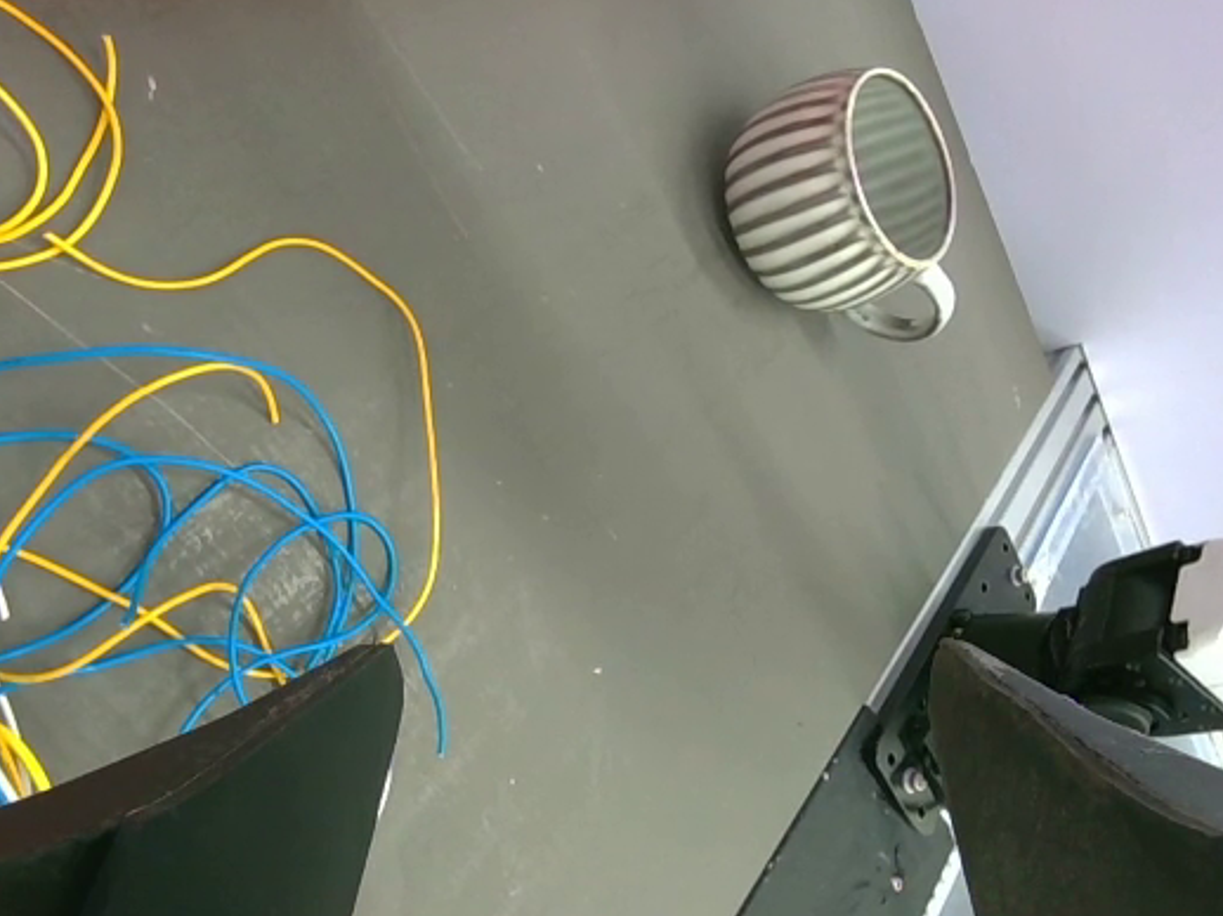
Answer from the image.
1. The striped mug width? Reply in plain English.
The true width of the striped mug is 0.110m.
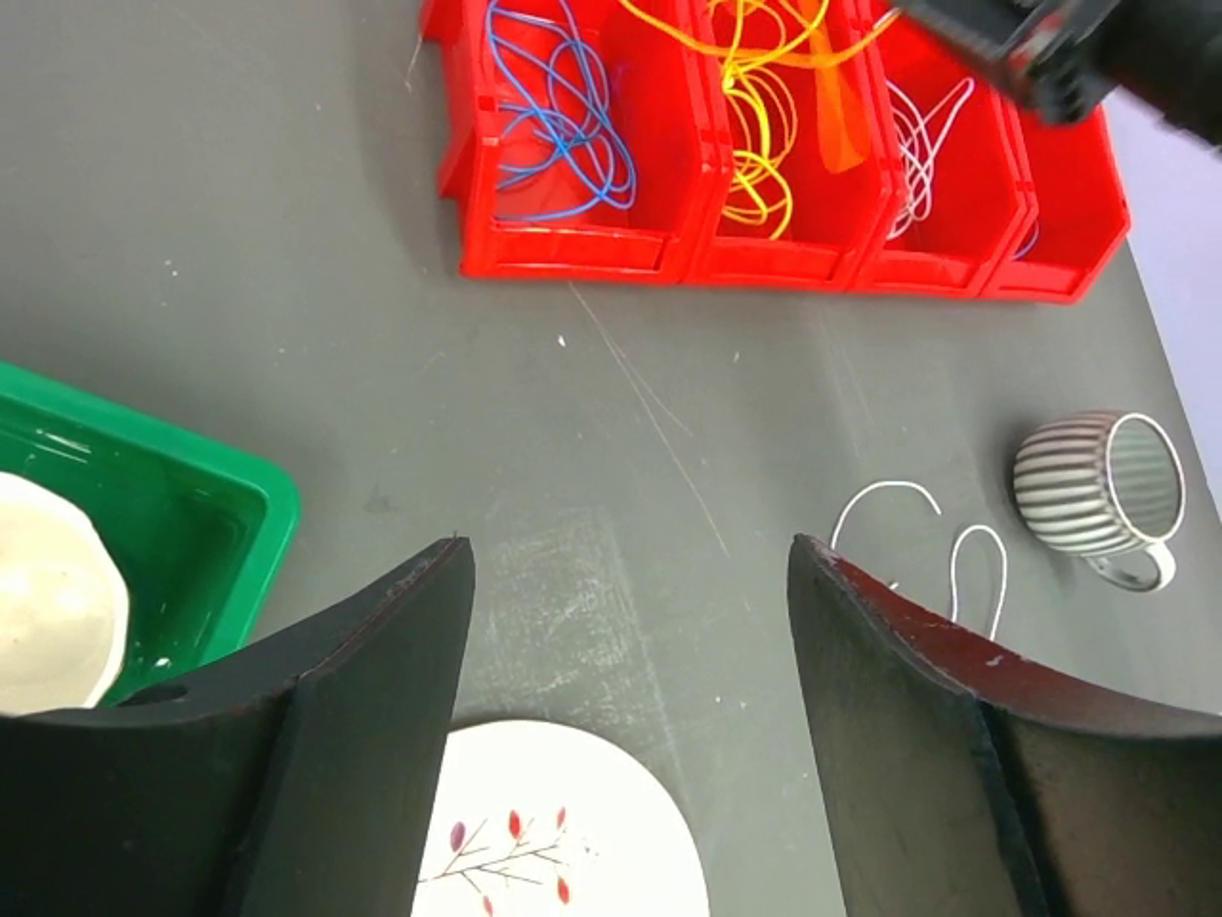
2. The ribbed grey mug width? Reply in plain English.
The true width of the ribbed grey mug is 0.109m.
